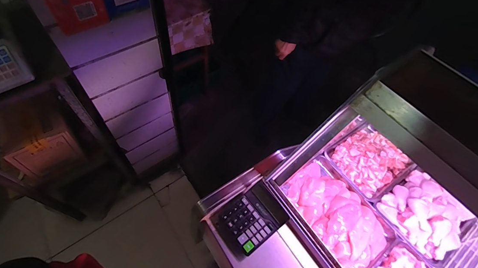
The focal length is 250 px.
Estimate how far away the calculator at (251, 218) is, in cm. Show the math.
Opposite edges: (223, 239), (276, 199)
Actual size ≈ 17.3 cm
Size in the image = √((276 − 223)² + (239 − 199)²) = 66 px
Depth = focal length × actual size / size in the image = 250 × 17.3 / 66 = 65.5 cm
